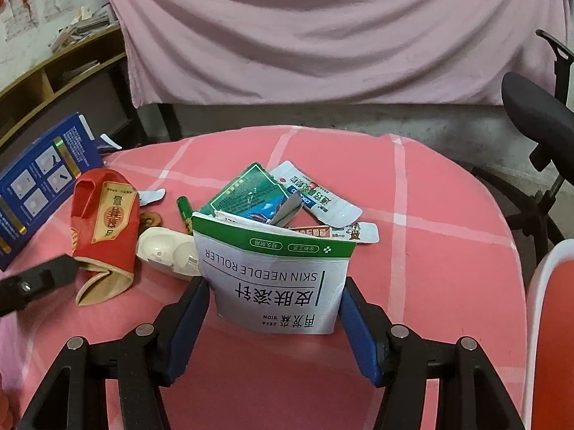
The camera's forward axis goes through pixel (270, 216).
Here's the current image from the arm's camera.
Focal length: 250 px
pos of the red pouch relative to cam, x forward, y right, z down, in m [0.146, -0.111, -0.009]
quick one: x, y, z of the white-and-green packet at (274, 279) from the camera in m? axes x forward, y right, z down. [0.097, 0.002, 0.025]
